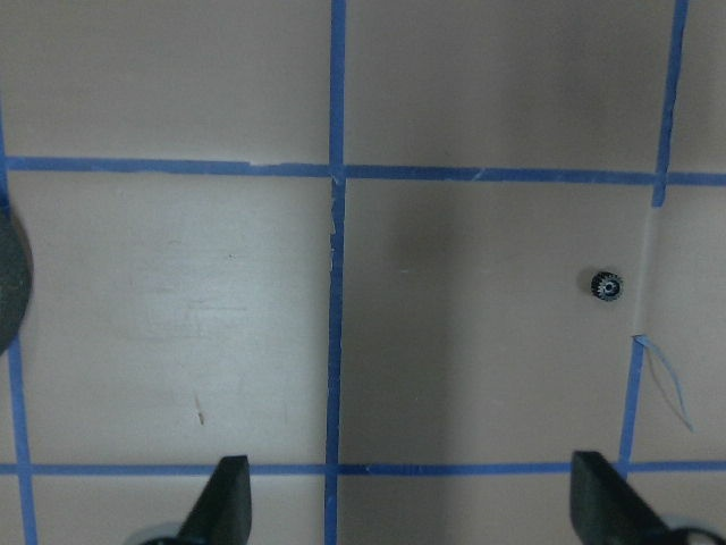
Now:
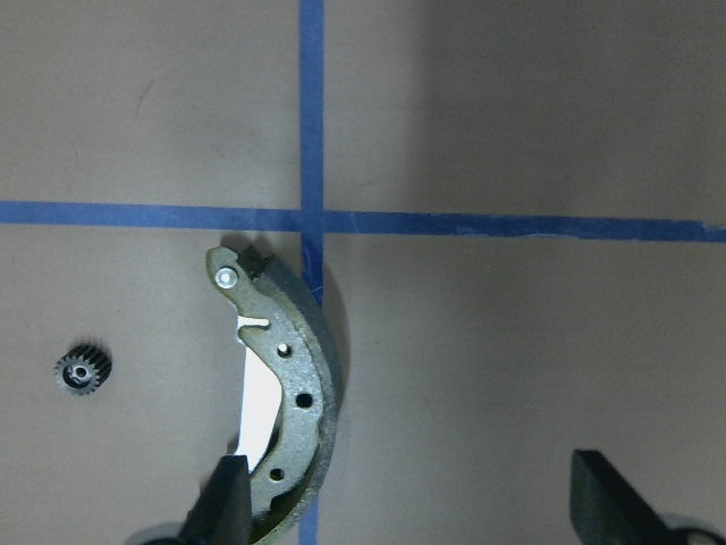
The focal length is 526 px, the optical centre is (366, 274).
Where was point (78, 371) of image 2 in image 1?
out of view
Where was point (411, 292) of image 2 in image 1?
[66, 208]
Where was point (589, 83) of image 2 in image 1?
[157, 75]
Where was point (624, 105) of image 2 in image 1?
[181, 88]
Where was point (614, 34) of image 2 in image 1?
[167, 46]
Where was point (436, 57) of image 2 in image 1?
[62, 60]
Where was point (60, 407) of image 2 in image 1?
out of view
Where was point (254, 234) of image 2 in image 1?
out of view
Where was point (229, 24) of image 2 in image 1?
out of view
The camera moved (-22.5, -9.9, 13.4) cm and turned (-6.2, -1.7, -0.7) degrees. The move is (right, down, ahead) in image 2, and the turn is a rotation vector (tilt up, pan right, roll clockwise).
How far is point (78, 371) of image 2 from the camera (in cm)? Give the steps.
In image 1: out of view, so can't triangulate
Estimated depth ~ 24.7 cm
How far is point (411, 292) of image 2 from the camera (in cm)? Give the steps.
In image 1: (66, 208)
Lens distortion: small
Corrected for the turn = (66, 208) rotated by (6.2, 1.7, 0.7) degrees = (82, 147)
Parallax in x = 82 - 411 = -329 px
Pixels from centre = 82 - 366 = -284 px
Depth = (focal length * move right - pixels from centre * move ahead) / parallax = (526 * (-22.5) - (-284) * 13.4) / (-329) = (-11835 - (-3805.6)) / (-329) = -8029.4 / (-329) = 24.4 cm
